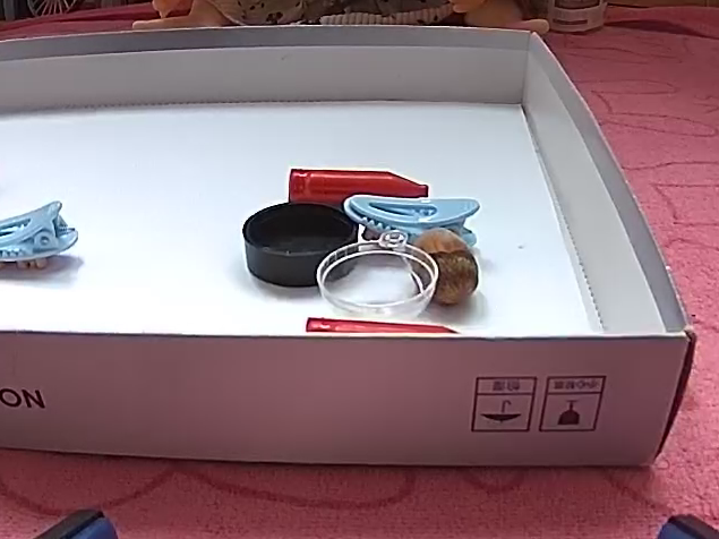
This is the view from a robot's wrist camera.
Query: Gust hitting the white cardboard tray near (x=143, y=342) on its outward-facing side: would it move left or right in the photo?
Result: right
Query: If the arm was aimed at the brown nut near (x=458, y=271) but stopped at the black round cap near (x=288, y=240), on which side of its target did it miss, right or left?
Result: left
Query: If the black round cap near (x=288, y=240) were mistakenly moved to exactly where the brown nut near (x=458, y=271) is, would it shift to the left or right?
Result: right
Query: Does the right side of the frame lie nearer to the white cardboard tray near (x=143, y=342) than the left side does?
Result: no
